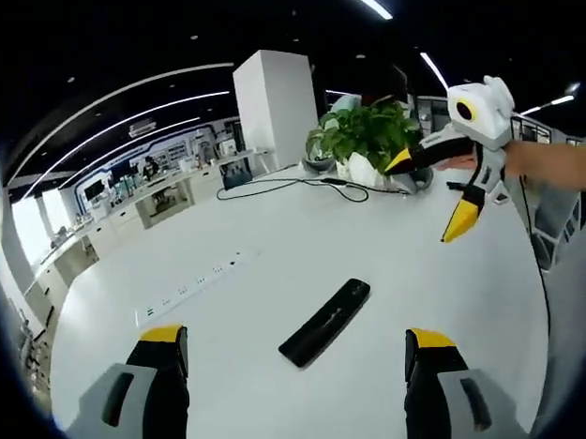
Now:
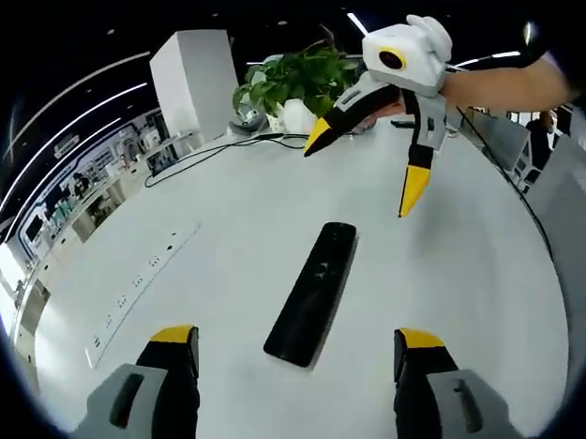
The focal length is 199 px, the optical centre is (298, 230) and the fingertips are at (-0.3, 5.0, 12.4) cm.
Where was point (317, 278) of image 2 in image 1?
[329, 316]
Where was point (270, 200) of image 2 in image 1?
[320, 245]
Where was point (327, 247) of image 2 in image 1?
[344, 296]
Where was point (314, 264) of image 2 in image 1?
[331, 306]
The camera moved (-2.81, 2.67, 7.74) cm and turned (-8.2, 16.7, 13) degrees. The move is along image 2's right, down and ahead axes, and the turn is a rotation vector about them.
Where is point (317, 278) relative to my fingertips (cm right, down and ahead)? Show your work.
Same point in image 1: (329, 316)
Lens distortion: too large to triangulate
Depth: about 17.7 cm
Right of the camera = (x - centre x) * depth / focal length = (317 - 298) * 17.7 / 199 = 1.7 cm
Down from the camera = (y - centre y) * depth / focal length = (278 - 230) * 17.7 / 199 = 4.3 cm
Offset = (right, down, depth) - fingertips = (1.7, 4.3, 17.7) - (-0.3, 5.0, 12.4) = (2.0, -0.7, 5.3) cm
Is that point where the fingertips would close? no
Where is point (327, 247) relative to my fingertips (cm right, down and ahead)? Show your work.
Same point in image 1: (344, 296)
Lens distortion: too large to triangulate
Depth: about 20.3 cm
Right of the camera = (x - centre x) * depth / focal length = (327 - 298) * 20.3 / 199 = 3.0 cm
Down from the camera = (y - centre y) * depth / focal length = (247 - 230) * 20.3 / 199 = 1.7 cm
Offset = (right, down, depth) - fingertips = (3.0, 1.7, 20.3) - (-0.3, 5.0, 12.4) = (3.3, -3.3, 7.9) cm
Is that point where the fingertips would close? no
